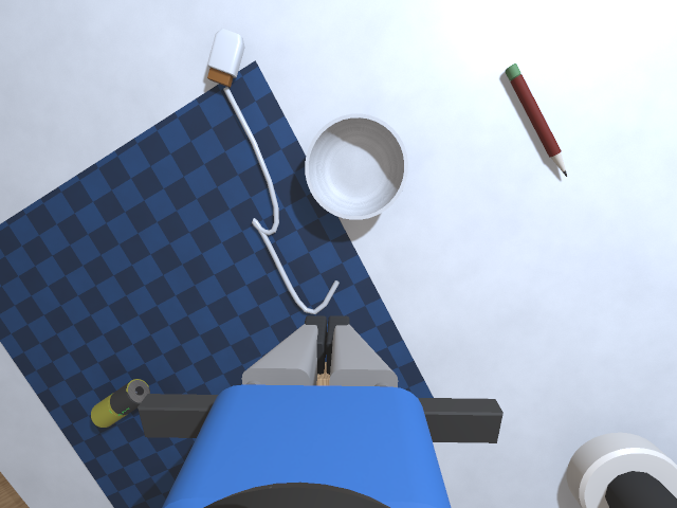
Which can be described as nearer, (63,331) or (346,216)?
(346,216)

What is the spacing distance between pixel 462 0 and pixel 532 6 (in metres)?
0.054

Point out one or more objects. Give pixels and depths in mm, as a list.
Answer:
- bowl [357,166]: 288 mm
- pen [535,115]: 268 mm
- battery [120,403]: 322 mm
- plug [225,57]: 275 mm

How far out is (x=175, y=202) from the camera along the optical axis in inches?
12.25

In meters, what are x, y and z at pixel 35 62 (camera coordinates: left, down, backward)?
(0.274, -0.173, -0.303)

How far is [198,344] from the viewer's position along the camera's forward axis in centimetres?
33.4

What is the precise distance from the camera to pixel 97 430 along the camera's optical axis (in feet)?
1.183

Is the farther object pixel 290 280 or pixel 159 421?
pixel 290 280

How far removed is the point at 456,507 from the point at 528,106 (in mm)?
387

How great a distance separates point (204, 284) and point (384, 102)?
0.234 meters

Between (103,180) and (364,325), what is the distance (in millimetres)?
280

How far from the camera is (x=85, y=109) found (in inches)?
12.05

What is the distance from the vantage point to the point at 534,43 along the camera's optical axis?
0.267 meters

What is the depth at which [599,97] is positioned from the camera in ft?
0.886

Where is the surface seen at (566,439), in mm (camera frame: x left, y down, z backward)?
(-219, 178, -321)

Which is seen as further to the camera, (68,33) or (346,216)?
(68,33)

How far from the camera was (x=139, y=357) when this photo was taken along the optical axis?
34.1 cm

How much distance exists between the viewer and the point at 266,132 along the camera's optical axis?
294mm
